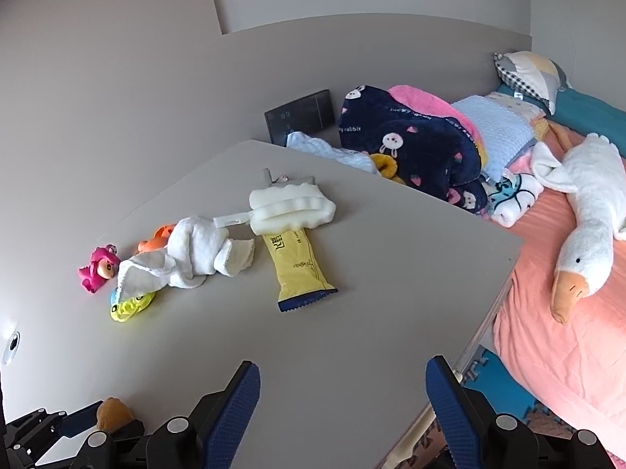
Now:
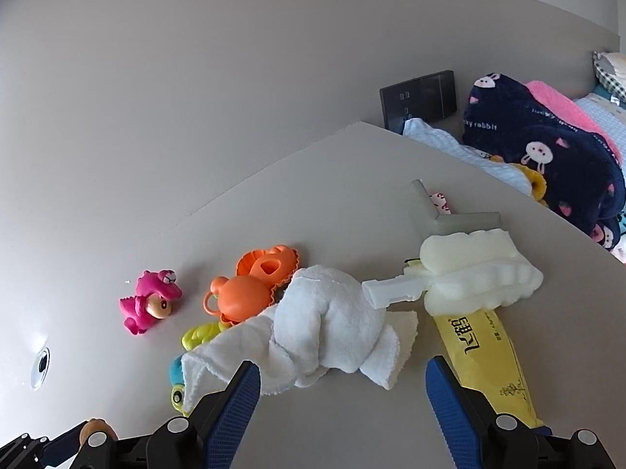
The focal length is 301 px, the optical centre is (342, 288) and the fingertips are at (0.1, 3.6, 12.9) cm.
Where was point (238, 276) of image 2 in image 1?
[154, 238]
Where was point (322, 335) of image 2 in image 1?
[191, 246]
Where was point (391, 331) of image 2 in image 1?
[228, 241]
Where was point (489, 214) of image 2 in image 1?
[305, 178]
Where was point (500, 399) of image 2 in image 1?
[293, 270]
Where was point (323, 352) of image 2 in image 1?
[192, 256]
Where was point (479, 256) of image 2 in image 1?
[286, 197]
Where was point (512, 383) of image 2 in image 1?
[303, 261]
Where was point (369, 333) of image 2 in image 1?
[215, 241]
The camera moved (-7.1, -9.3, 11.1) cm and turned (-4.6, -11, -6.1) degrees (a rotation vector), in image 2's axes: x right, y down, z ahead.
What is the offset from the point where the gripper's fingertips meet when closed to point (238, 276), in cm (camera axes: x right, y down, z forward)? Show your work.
Match in image 1: (154, 238)
Lens distortion: too large to triangulate
Estimated depth ~ 21.0 cm
Right of the camera ~ -7.5 cm
Down from the camera ~ -0.9 cm
Offset = (right, down, depth) - fingertips = (-7.5, -0.9, 21.0) - (0.1, 3.6, 12.9) = (-7.6, -4.5, 8.1) cm
Between the fingers? no
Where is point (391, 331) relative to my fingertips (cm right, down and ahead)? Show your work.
Match in image 1: (228, 241)
Lens distortion: small
Without the rotation = (228, 241) rotated by (4.6, 11, 6.1) degrees = (295, 210)
Shift in y = 210 - 331 = -121 px
Pixels from centre = 210 - 288 = -78 px
Depth = (focal length * move down - pixels from centre * move ahead) / shift = (301 * (-9.3) - (-78) * 11.1) / (-121) = (-2799.3 - (-865.8)) / (-121) = -1933.5 / (-121) = 16.0 cm
Right of the camera = (x - centre x) * depth / focal length = (391 - 342) * 16.0 / 301 = 2.6 cm
Down from the camera = (y - centre y) * depth / focal length = (331 - 288) * 16.0 / 301 = 2.3 cm
Offset = (right, down, depth) - fingertips = (2.6, 2.3, 16.0) - (0.1, 3.6, 12.9) = (2.5, -1.3, 3.1) cm
Between the fingers? no
